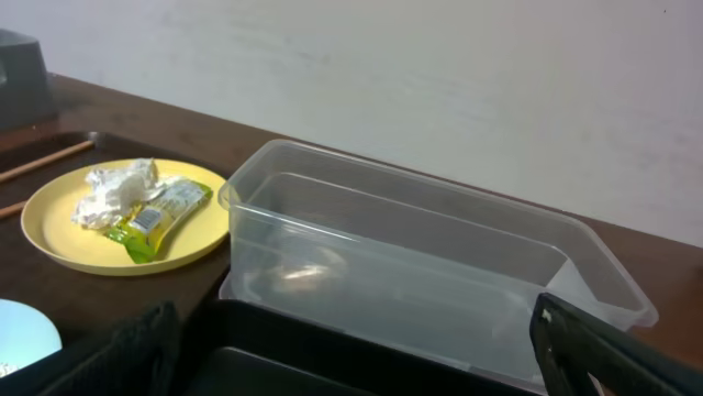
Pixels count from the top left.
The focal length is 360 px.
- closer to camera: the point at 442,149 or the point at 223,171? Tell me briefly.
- The point at 223,171 is the nearer one.
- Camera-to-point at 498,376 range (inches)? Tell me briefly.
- Estimated at 10.9 inches.
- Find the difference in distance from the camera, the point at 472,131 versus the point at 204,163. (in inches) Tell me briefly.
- My estimate is 3.4 inches.
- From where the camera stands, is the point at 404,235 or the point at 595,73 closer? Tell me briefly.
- Going with the point at 404,235.
